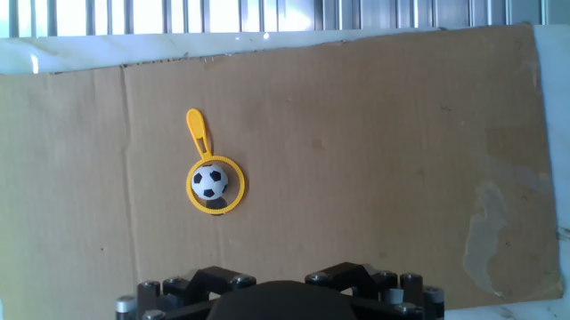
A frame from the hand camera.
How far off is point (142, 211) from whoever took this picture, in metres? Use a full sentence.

The distance between the lens and point (142, 211) is 0.413 m.

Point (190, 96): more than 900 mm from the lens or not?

no

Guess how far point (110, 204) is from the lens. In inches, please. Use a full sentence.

Point (110, 204) is at a depth of 16.3 in.

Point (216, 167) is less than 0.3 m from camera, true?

no

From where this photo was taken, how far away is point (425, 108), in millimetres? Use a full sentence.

The distance between the lens and point (425, 108) is 418 mm.

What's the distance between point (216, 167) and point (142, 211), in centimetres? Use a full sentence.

Between point (216, 167) and point (142, 211), the distance is 9.2 cm.

